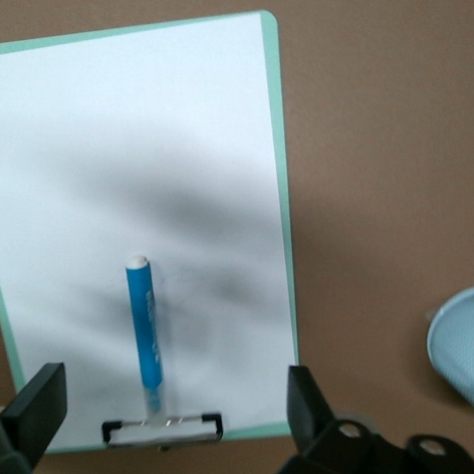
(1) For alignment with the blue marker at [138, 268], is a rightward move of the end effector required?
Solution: nope
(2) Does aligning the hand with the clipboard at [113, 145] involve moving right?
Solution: nope
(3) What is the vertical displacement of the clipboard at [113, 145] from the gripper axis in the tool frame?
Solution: up 10.8cm
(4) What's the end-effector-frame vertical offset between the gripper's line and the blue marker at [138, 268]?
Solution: up 2.4cm
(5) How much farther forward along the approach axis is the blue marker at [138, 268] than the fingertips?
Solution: 10.8cm
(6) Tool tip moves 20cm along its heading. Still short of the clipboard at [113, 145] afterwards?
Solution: nope
